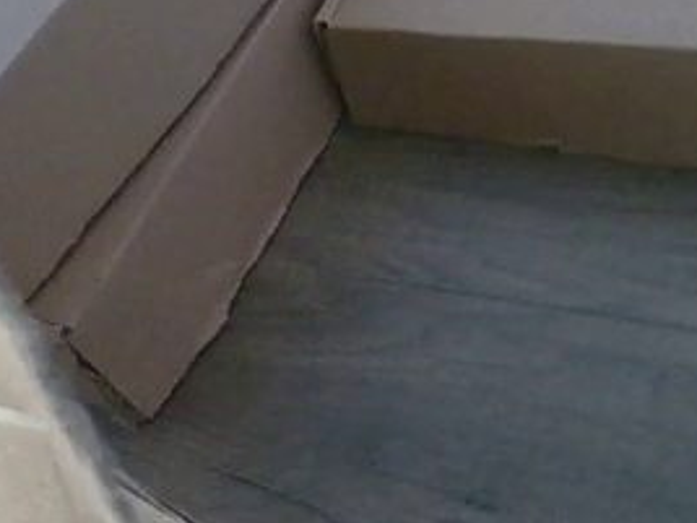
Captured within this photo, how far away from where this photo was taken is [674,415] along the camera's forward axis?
1.042ft

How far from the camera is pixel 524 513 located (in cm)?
31.2

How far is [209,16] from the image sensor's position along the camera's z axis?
1.206ft

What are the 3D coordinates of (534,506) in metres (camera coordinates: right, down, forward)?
(0.057, 0.076, 0.313)

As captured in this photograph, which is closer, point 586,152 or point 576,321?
point 576,321

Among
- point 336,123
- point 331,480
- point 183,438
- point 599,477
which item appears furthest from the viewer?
point 336,123

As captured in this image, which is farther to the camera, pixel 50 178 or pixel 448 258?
pixel 448 258

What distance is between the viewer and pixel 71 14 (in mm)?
325

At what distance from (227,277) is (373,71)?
0.096 m

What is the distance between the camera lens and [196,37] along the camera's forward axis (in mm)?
365

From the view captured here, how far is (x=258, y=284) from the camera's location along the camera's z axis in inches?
15.56

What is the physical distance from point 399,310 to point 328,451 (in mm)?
59

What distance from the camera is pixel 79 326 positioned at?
33.1 cm

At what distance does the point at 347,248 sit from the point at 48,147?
12.1 cm

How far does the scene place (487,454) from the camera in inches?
12.90

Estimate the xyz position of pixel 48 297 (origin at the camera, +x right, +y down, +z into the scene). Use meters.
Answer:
(-0.101, 0.012, 0.336)

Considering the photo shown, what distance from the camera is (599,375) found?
1.091ft

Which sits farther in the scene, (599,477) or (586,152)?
(586,152)

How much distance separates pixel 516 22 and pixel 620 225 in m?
0.079

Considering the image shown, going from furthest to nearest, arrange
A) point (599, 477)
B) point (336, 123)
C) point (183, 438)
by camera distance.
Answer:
point (336, 123)
point (183, 438)
point (599, 477)

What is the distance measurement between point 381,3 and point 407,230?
84 millimetres

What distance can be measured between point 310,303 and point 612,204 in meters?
0.114

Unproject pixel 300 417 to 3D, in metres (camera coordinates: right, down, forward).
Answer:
(-0.017, 0.055, 0.356)
